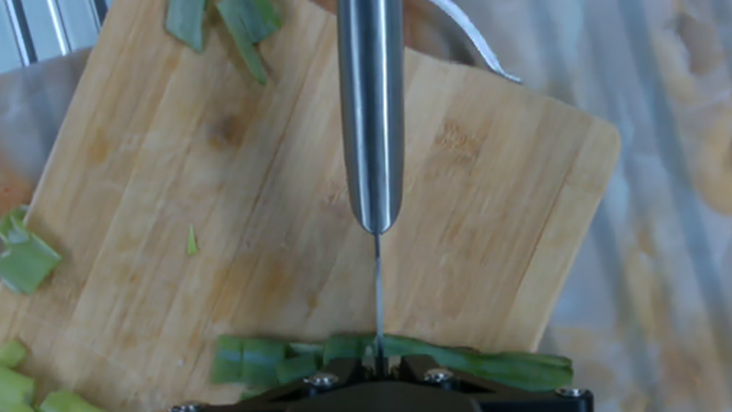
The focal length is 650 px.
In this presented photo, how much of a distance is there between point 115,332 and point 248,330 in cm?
6.1

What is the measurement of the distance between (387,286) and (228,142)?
0.318 feet

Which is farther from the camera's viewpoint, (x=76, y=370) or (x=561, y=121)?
(x=76, y=370)

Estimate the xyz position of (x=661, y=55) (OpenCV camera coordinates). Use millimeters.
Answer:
(136, -69, 298)

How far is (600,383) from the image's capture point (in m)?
0.305

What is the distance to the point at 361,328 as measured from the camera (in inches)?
11.68

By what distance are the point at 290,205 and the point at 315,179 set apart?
1.6 cm

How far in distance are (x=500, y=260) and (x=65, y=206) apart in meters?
0.199

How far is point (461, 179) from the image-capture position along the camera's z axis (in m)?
0.291

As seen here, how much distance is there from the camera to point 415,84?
291 mm

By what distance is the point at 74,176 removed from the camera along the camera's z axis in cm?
30.4

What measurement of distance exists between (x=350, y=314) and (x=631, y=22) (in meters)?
0.186

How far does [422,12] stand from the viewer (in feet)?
0.999

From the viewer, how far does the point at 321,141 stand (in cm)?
29.5

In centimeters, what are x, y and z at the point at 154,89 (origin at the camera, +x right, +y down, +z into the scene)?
(-9.5, -5.3, 29.9)

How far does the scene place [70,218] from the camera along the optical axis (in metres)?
0.305

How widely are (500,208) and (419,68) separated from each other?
2.83 inches

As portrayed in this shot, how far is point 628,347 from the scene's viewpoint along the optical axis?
30.4cm

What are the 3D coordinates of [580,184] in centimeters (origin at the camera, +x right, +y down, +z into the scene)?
(9.5, -0.9, 28.8)
